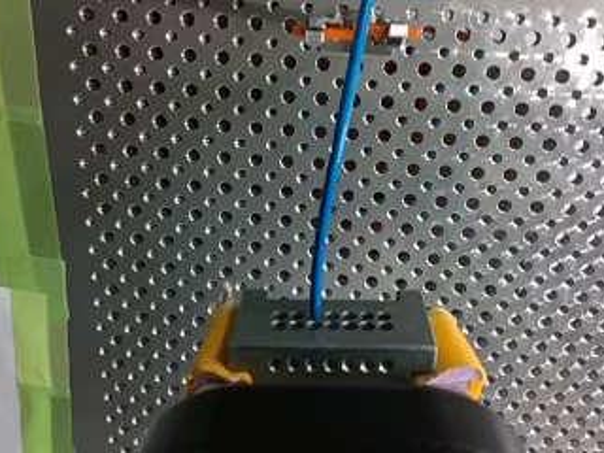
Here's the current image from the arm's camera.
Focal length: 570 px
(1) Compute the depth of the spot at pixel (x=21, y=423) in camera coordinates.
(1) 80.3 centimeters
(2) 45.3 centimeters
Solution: (2) 45.3 centimeters
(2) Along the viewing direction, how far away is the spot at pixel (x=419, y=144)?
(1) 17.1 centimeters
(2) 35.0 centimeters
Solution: (2) 35.0 centimeters
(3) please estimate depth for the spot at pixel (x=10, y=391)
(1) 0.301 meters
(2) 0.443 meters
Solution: (2) 0.443 meters
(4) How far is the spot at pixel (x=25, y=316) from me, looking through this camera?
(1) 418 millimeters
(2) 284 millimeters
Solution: (1) 418 millimeters
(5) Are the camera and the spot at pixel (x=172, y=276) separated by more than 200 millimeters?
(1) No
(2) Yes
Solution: (2) Yes
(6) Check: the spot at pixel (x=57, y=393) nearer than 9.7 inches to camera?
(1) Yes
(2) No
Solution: (2) No
